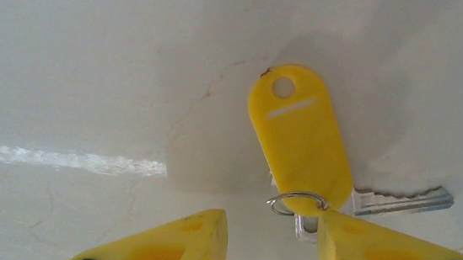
Q: Is the yellow tag wider than a width of 4 centimetres?
A: No
Q: Judging by the image, which way, down or up, should the key go to reach the yellow tag?
A: Up
Q: Which side of the image would the yellow tag move toward on its way to the key, the left or the right?
A: Right
